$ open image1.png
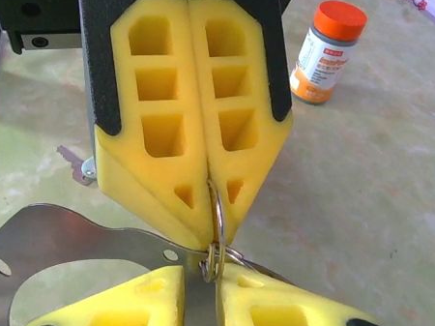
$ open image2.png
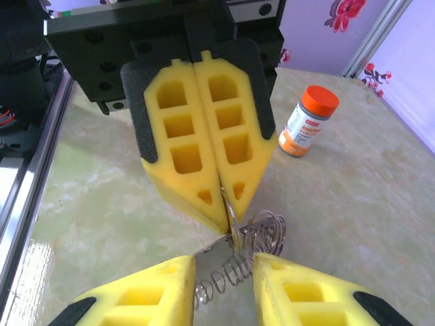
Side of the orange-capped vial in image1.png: right.
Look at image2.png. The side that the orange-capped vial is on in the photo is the right.
